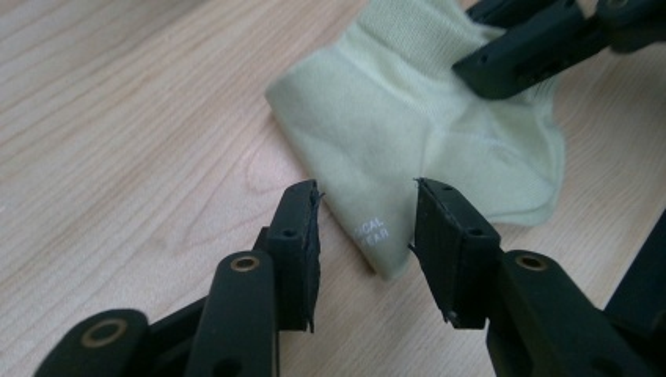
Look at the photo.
Compared with the spot at (443, 175), is the spot at (597, 236) farther from the camera? Answer yes or no.

Yes

I want to know how far the spot at (7, 228) is from the camera. Measure in inches. Number only.

4.3

Tell me the distance from the viewpoint to the spot at (54, 228). Measure in inches. Number only.

4.3

Depth to the spot at (624, 234), please. Measure in inches. Number only.

5.5

The spot at (7, 228) from the spot at (115, 161), distance (inches)? Number only.

1.5

